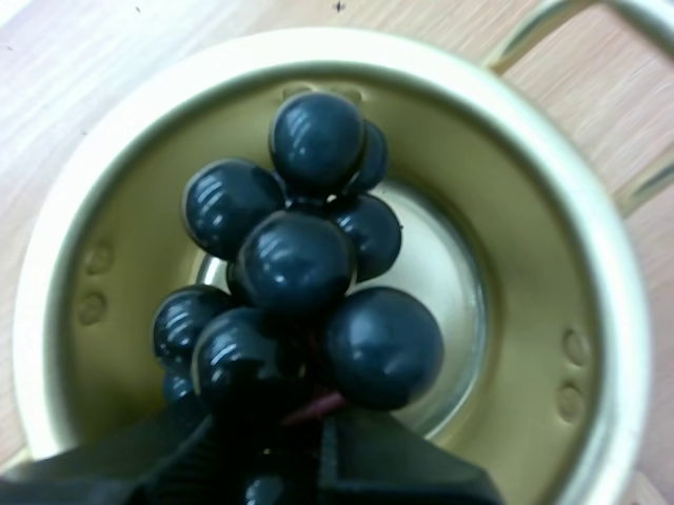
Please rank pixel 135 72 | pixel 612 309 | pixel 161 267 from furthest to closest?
pixel 135 72 > pixel 161 267 > pixel 612 309

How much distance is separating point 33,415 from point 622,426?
14.9cm

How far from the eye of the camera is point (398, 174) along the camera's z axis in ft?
0.526

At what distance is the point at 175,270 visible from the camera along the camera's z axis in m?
0.160

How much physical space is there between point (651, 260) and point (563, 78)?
0.083 meters

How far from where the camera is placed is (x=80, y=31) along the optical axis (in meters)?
0.189

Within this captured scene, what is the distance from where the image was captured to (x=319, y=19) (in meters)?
0.180

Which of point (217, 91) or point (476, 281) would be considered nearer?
point (217, 91)

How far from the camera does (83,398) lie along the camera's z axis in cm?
11.9

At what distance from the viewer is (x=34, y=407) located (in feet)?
0.357

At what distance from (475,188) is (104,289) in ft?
0.418

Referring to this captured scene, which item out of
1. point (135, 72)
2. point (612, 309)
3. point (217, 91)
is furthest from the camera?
point (135, 72)

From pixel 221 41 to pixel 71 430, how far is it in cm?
16.4

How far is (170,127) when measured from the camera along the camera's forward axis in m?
0.121

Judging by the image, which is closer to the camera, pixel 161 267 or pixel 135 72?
pixel 161 267

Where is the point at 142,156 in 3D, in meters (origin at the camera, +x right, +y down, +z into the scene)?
(-0.060, -0.031, 0.123)

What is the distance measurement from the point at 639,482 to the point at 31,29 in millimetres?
329

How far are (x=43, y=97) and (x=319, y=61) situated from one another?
0.507 ft

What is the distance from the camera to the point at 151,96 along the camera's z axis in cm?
11.7

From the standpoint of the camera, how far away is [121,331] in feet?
0.453

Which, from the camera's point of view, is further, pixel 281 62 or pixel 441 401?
pixel 441 401

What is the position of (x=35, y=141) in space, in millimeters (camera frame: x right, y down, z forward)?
(-142, -54, 188)

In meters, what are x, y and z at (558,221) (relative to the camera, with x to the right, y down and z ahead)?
(0.058, -0.009, 0.108)
